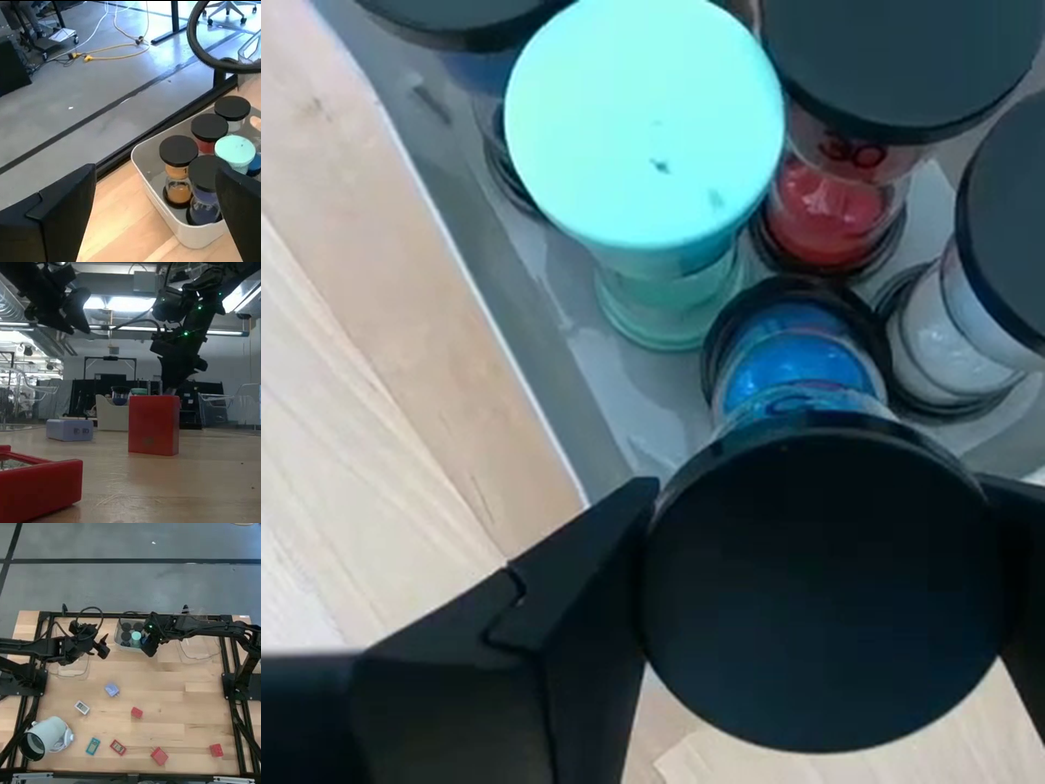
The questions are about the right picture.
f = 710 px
Determine the distance from point column 449, row 553 to the black-capped jar at column 819, row 585.
Answer:
Roughly 5.8 in
Determine the distance from point column 432, row 500 to point column 655, row 410.
Answer:
Roughly 2.7 in
Determine the distance from point column 687, row 675 to point column 906, row 85.
Answer:
Roughly 3.7 in
Determine the distance from point column 628, row 651 to point column 329, row 134.
Answer:
Roughly 7.9 in
In this picture, how far from the camera is the black-capped jar at column 819, row 585?
Answer:
Roughly 3.4 in
Which is the more faraway one, point column 628, row 651 or point column 432, row 500?
Answer:
Point column 432, row 500
